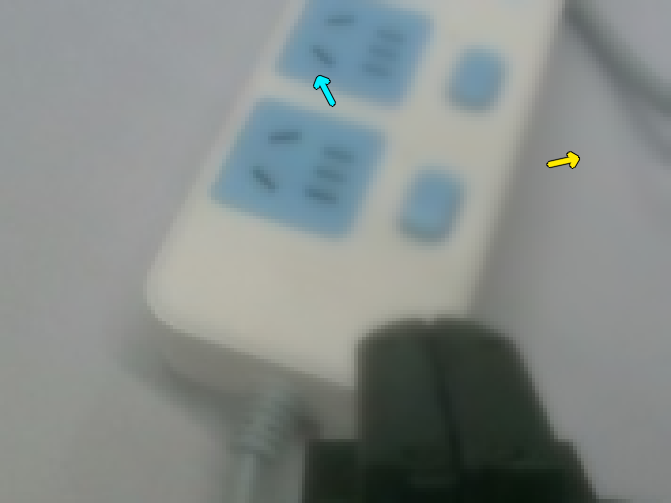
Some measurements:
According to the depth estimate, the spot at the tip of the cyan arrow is 23 centimeters from the camera.
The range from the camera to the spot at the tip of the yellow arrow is 26 centimeters.
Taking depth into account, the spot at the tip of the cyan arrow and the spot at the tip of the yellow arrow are 8 centimeters apart.
